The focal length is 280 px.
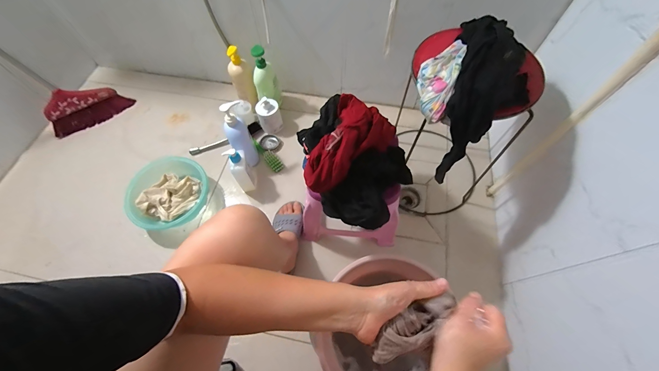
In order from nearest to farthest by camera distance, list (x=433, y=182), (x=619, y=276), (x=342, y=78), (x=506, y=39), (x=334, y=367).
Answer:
(x=619, y=276)
(x=506, y=39)
(x=334, y=367)
(x=433, y=182)
(x=342, y=78)

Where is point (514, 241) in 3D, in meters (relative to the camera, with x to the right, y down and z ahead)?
(0.541, 0.163, 0.814)

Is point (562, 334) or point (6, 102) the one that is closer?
point (562, 334)

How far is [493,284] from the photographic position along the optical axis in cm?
82.2

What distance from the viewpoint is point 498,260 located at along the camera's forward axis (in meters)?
0.85

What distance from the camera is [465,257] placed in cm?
88.2

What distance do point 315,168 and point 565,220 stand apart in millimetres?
577

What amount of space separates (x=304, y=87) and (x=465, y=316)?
106.6cm

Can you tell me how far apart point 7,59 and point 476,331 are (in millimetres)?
1711

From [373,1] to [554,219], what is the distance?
0.82m

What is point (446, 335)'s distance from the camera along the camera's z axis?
35.0cm

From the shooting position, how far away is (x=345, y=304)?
1.132 feet

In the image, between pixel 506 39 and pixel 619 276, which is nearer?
pixel 619 276

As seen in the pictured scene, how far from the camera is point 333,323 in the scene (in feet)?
1.13

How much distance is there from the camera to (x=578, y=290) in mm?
562

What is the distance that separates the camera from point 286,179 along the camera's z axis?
1019mm

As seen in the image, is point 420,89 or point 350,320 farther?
point 420,89

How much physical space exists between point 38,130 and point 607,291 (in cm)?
182.5

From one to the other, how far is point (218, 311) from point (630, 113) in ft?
2.47

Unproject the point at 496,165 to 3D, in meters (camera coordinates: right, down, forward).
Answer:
(0.591, -0.072, 0.990)

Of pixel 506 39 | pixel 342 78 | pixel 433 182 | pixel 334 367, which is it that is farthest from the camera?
pixel 342 78

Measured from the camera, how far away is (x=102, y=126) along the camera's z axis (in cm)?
119.8

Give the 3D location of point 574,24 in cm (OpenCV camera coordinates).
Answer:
(62.0, -40.8, 70.7)
